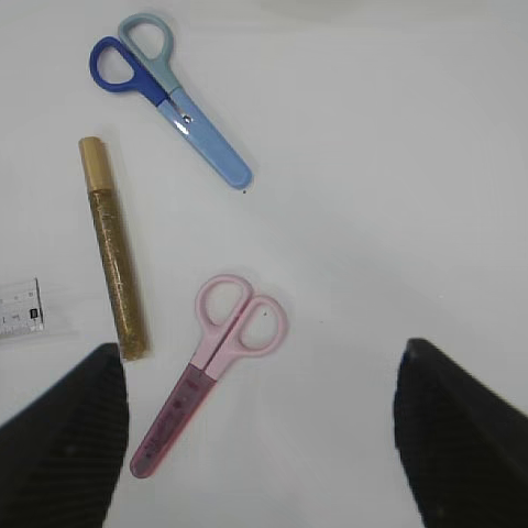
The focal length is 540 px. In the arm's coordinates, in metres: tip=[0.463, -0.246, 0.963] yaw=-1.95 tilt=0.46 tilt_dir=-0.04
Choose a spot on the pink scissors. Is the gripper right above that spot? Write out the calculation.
Pink scissors: pixel (220, 347)
Going straight down, the gripper lands at: (304, 290)
Error right in the picture ≈ -0.047 m
Error up in the picture ≈ -0.031 m
Picture right, in the arm's axes = (cos(yaw), sin(yaw)) = (cos(-1.95), sin(-1.95)) = (-0.370, -0.929)
Picture up, in the arm's axes = (-sin(yaw), cos(yaw)) = (0.929, -0.370)
Move = error right × picture right + error up × picture up = -0.047 × (-0.370, -0.929) + (-0.031) × (0.929, -0.370) = (-0.011, 0.055) m
Goal = tip + move = (0.463, -0.246) + (-0.011, 0.055) = (0.452, -0.191) m
Length of the move = √((-0.011)² + 0.055²) = 0.056 m
Lined up (within 0.02 m)? 0.056 ≥ 0.02, so no
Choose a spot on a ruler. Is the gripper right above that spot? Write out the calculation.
Ruler: pixel (10, 310)
Going straight down, the gripper lands at: (304, 290)
Error right in the picture ≈ -0.163 m
Error up in the picture ≈ -0.010 m
Picture right, in the arm's axes = (cos(yaw), sin(yaw)) = (cos(-1.95), sin(-1.95)) = (-0.370, -0.929)
Picture up, in the arm's axes = (-sin(yaw), cos(yaw)) = (0.929, -0.370)
Move = error right × picture right + error up × picture up = -0.163 × (-0.370, -0.929) + (-0.010) × (0.929, -0.370) = (0.051, 0.155) m
Goal = tip + move = (0.463, -0.246) + (0.051, 0.155) = (0.514, -0.091) m
Length of the move = √(0.051² + 0.155²) = 0.163 m
Lined up (within 0.02 m)? 0.163 ≥ 0.02, so no
